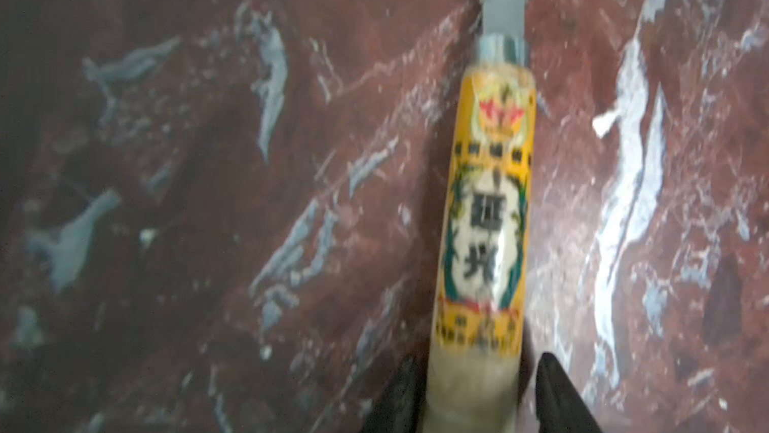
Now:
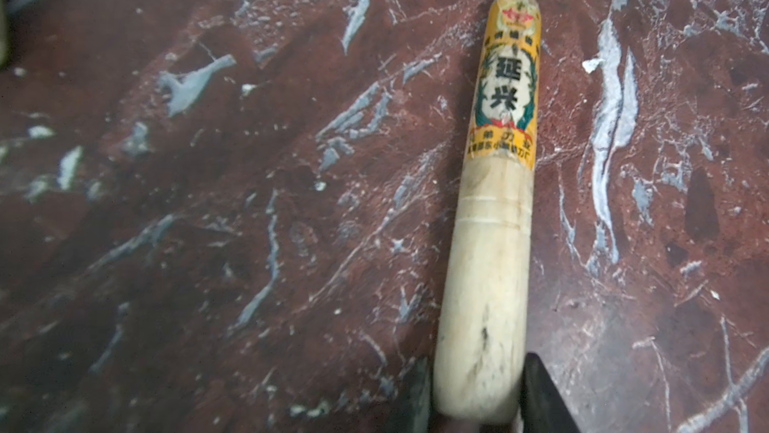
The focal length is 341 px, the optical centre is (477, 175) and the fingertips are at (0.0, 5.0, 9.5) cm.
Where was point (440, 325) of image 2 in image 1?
out of view
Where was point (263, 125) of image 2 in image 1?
[180, 285]
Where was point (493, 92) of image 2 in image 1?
[466, 252]
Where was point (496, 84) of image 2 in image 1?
[471, 240]
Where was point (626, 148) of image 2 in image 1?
[641, 242]
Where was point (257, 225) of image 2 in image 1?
[202, 410]
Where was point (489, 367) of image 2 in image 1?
out of view
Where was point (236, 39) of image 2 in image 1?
[113, 163]
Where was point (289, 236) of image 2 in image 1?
[240, 416]
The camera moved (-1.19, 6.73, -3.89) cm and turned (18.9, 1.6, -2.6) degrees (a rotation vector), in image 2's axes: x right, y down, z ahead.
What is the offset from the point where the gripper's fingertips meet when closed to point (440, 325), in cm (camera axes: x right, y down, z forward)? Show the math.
Same point in image 1: out of view, so can't triangulate
Estimated depth ~ 9.1 cm
Right of the camera ~ -1.0 cm
Down from the camera ~ 3.7 cm
From the fingertips = (right, down, depth) - fingertips = (-1.0, 3.7, 9.1) - (0.0, 5.0, 9.5) = (-1.0, -1.3, -0.4) cm
If I closed now, would that point be between the fingertips? maybe
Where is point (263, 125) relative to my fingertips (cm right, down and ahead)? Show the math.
Same point in image 1: (180, 285)
Lens distortion: small
Without the rotation = (180, 285) rotated by (-18.9, -1.6, 2.6) degrees = (97, 417)
Shift in y = 417 - 125 = 292 px
Pixels from centre = 417 - 175 = 242 px
Depth = (focal length * move down - pixels from centre * move ahead) / shift = (341 * 6.73 - 242 * (-3.89)) / 292 = (2294.93 - (-941.38)) / 292 = 3236.31 / 292 = 11.1 cm
Right of the camera = (x - centre x) * depth / focal length = (263 - 477) * 11.1 / 341 = -7.0 cm
Down from the camera = (y - centre y) * depth / focal length = (125 - 175) * 11.1 / 341 = -1.6 cm
From the fingertips = (right, down, depth) - fingertips = (-7.0, -1.6, 11.1) - (0.0, 5.0, 9.5) = (-7.0, -6.6, 1.6) cm
If I closed now, would that point be between the fingertips? no
